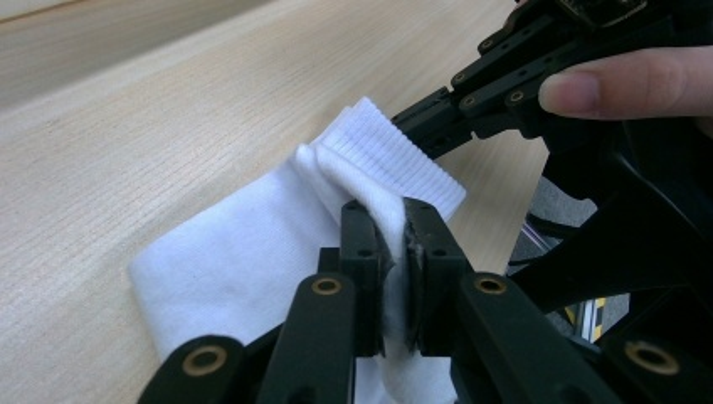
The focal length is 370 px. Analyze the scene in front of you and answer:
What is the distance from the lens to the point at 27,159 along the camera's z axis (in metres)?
0.12

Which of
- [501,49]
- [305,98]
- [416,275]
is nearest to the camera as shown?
[416,275]

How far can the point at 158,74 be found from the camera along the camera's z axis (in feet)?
0.51

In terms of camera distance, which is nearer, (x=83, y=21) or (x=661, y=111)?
(x=661, y=111)

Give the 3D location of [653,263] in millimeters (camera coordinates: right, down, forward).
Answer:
(273, 56, 333)

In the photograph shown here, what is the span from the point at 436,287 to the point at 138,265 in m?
0.09

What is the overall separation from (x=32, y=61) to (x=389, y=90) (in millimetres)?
168

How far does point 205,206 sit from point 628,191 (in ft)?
1.08

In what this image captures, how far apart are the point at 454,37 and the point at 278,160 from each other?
0.20 m

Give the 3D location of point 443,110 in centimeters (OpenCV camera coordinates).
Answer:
(3.9, -4.2, 16.5)

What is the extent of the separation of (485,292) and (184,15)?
0.602 ft

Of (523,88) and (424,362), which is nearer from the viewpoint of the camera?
(424,362)

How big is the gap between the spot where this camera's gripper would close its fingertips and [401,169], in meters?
0.06

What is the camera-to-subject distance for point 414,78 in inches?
9.59

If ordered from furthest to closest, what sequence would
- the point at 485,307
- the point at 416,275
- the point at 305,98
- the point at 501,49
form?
the point at 305,98 > the point at 501,49 > the point at 416,275 > the point at 485,307

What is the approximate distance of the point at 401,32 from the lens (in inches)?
10.09

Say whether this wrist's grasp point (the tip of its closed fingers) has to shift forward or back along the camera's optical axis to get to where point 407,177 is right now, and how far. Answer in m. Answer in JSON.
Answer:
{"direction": "forward", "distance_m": 0.057}

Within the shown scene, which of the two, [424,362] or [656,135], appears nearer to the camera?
[424,362]

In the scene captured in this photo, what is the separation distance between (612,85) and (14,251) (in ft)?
0.63

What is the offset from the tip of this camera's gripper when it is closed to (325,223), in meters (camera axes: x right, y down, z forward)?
(-0.023, 0.001, 0.041)

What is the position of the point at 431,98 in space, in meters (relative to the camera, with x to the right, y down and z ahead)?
(0.036, -0.050, 0.177)

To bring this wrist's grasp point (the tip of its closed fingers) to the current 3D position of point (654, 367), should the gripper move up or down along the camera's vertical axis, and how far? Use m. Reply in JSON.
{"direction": "down", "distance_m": 0.017}

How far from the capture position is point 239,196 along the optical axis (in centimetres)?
13.9

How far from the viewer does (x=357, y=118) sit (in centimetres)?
17.6

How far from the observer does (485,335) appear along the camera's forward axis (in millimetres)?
60

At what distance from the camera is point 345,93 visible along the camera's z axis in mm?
206

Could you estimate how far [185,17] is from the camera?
17.4cm
